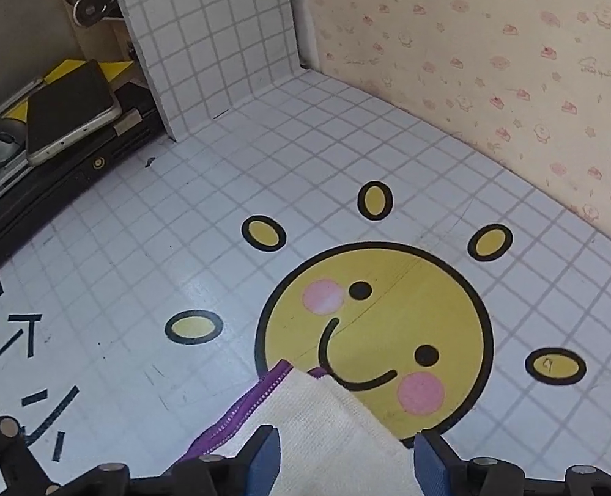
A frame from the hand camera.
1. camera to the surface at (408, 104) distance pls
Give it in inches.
Around 13.0 inches.
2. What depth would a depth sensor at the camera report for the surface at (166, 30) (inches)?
Around 11.4 inches.
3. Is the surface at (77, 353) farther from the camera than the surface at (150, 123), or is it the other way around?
The surface at (150, 123).
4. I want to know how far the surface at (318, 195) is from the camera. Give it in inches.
Around 11.3 inches.
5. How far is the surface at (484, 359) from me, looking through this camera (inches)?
Around 8.0 inches.
